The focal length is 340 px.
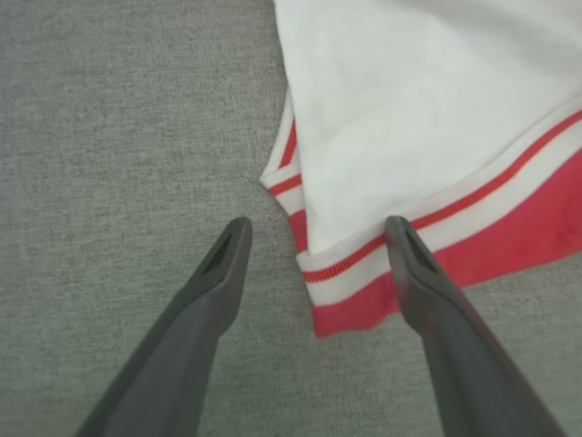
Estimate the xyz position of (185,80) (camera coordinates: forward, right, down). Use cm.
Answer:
(12.5, -3.9, -5.2)

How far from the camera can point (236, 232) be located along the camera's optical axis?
9.6 centimetres

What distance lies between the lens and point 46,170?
0.123 meters

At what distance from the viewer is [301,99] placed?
123mm

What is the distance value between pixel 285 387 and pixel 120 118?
113 mm

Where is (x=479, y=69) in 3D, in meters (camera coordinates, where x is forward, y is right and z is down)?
(0.125, 0.073, -0.058)

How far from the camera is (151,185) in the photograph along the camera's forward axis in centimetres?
12.2

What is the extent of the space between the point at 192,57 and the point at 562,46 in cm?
14.4

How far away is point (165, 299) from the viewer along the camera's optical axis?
0.120 metres

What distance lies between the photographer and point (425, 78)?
125 mm

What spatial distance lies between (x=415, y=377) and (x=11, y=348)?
141 mm

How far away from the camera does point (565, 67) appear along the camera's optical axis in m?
0.124

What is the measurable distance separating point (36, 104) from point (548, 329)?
207mm

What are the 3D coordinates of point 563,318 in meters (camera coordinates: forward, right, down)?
(0.120, 0.101, 0.037)

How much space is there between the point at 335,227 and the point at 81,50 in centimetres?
11.7

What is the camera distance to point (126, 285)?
0.120 m

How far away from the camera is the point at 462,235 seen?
0.119 metres

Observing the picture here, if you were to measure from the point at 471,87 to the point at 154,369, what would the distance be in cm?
13.7
